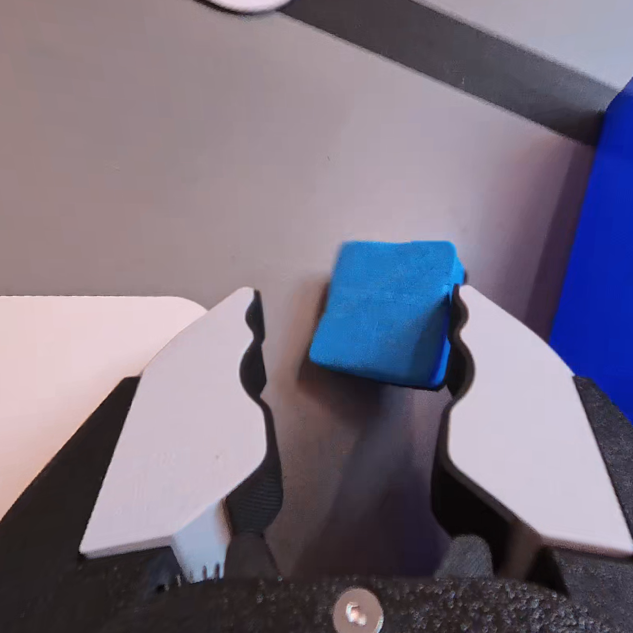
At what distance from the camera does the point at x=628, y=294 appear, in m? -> ~0.133m.
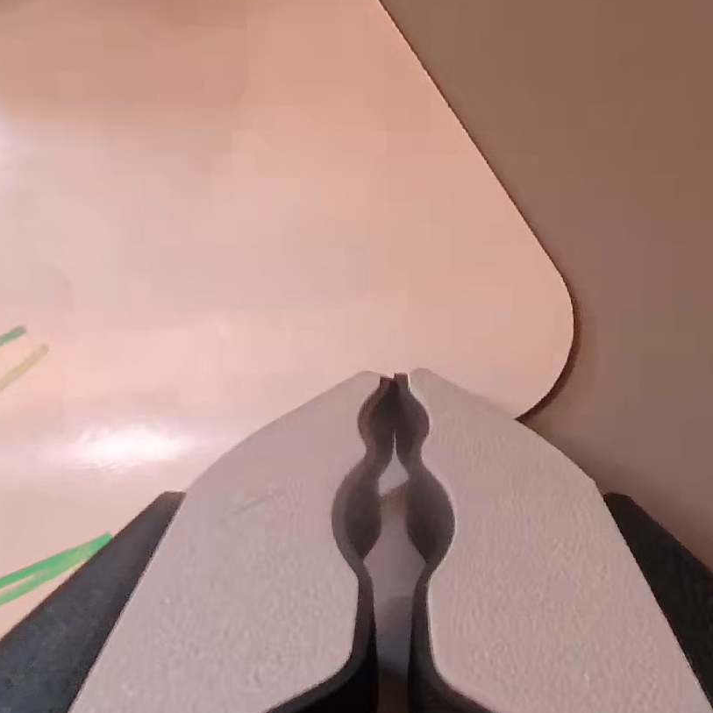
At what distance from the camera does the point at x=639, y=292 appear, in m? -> ~0.144m.
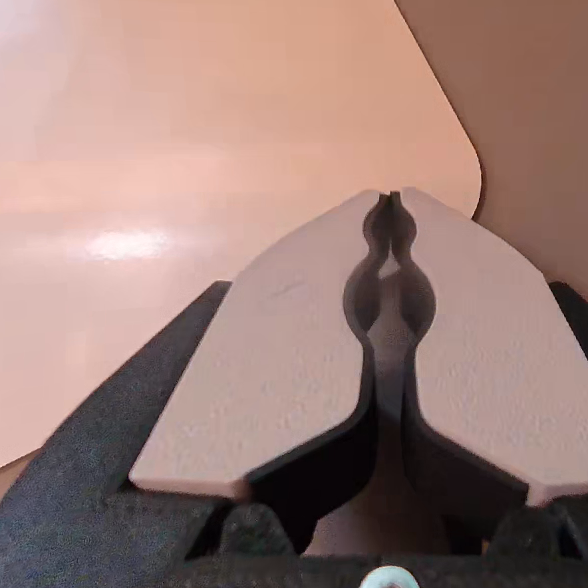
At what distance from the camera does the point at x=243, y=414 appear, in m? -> ~0.077m.
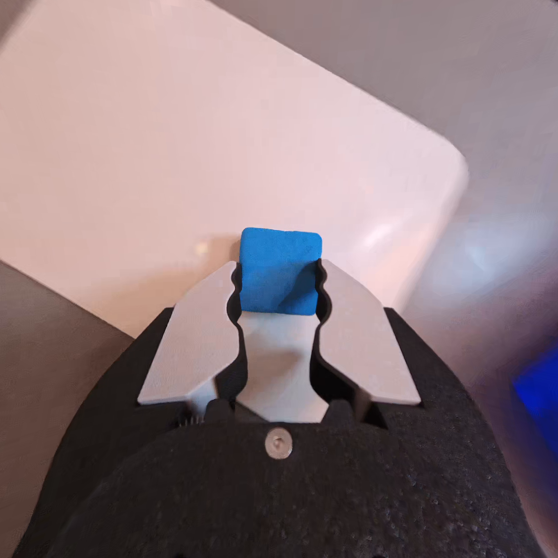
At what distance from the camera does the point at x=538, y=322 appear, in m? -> ~0.167m.
